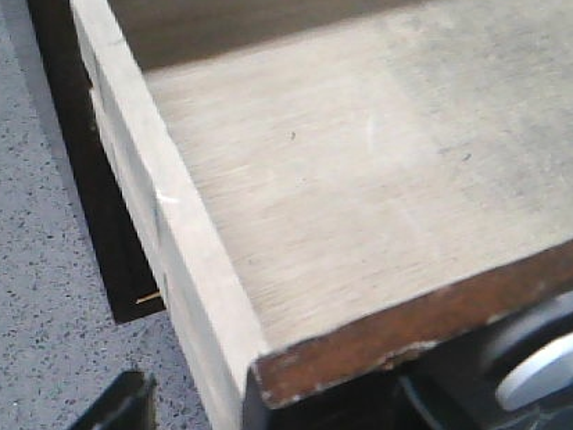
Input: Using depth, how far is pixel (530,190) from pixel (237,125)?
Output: 10.5 cm.
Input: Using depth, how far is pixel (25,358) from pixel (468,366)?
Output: 24.0 cm.
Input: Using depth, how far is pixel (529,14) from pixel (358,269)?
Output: 15.7 cm.
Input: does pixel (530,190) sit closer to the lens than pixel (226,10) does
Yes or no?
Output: Yes.
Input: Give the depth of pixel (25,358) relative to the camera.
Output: 31.3 cm.
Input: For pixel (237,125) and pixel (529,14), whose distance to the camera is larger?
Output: Pixel (529,14).
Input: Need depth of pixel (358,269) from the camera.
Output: 21.4 cm.
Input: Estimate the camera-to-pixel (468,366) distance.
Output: 13.4 cm.
